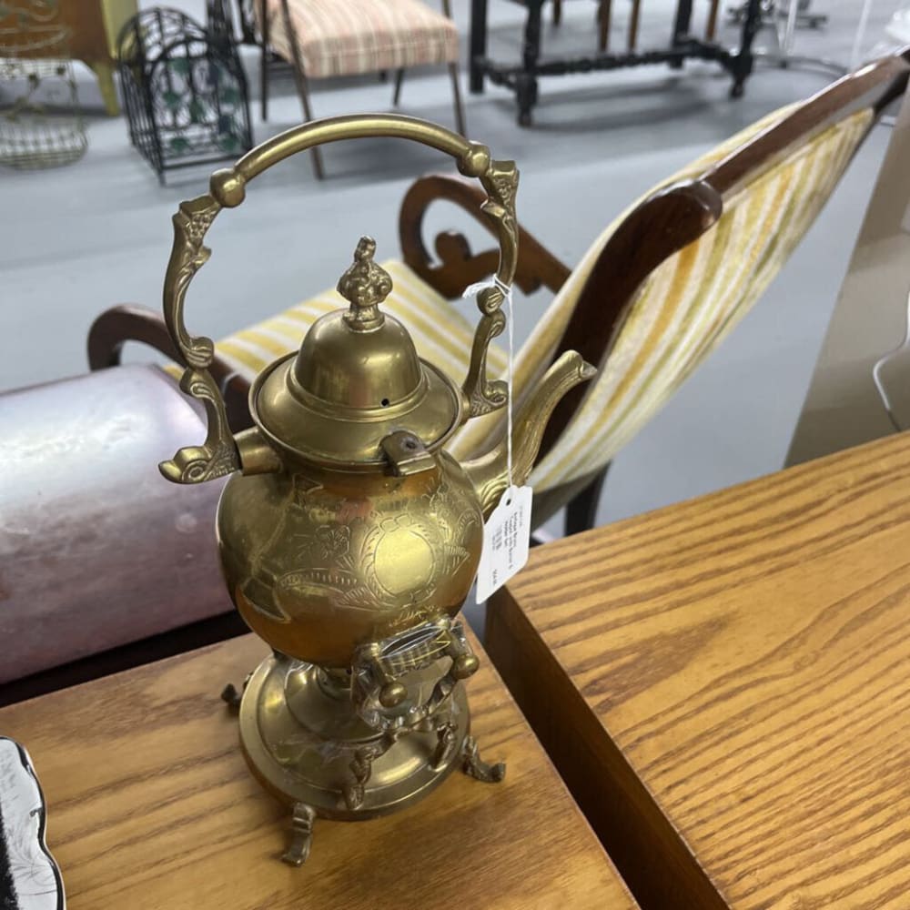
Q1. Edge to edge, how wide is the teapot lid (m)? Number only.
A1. 0.082

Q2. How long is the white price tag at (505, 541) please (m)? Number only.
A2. 0.053

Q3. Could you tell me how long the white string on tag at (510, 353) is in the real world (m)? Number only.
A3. 0.086

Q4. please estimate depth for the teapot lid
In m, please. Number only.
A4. 0.511

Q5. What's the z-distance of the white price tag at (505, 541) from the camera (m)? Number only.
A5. 0.610

